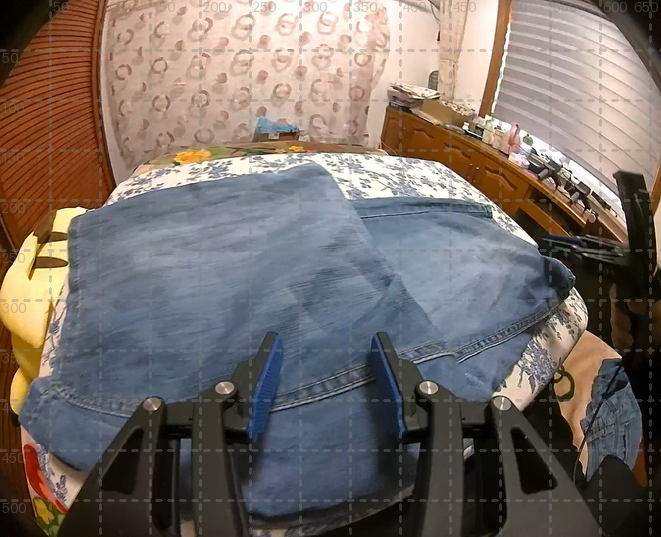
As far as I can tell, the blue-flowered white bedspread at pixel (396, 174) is 41.6 centimeters from the camera.
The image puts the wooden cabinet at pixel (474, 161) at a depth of 126.0 centimeters.
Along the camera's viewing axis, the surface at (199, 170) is 34.2 centimeters out.
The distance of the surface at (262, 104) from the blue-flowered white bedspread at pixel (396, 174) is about 177.9 centimeters.
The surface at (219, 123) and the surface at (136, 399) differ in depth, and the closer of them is the surface at (136, 399).
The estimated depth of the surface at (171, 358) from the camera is 12.2 centimeters.
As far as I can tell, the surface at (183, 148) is 160.3 centimeters from the camera.
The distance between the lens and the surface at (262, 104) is 161.5 centimeters.
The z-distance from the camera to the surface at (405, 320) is 14.7 centimeters.
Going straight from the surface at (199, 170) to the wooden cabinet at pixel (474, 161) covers 153.0 centimeters.
